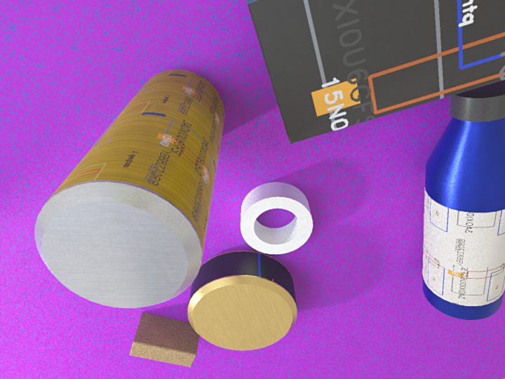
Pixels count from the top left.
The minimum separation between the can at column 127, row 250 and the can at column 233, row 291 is 8.9 centimetres.
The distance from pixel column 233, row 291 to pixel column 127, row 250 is 16.3 centimetres.
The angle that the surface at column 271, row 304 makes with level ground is 0 deg.
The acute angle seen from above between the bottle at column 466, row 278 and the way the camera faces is 12 deg.
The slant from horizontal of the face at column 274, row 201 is 0 deg.
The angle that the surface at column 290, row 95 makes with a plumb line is 90 deg.
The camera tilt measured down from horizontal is 58 deg.
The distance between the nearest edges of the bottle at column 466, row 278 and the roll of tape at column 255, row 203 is 7.4 centimetres.
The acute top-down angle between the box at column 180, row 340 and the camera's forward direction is 70 deg.
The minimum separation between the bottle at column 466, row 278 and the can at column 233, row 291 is 9.7 centimetres.
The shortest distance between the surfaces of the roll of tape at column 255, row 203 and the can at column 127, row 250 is 4.6 centimetres.
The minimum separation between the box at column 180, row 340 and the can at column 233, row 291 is 2.2 centimetres.
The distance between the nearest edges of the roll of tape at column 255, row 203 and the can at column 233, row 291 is 1.3 centimetres.
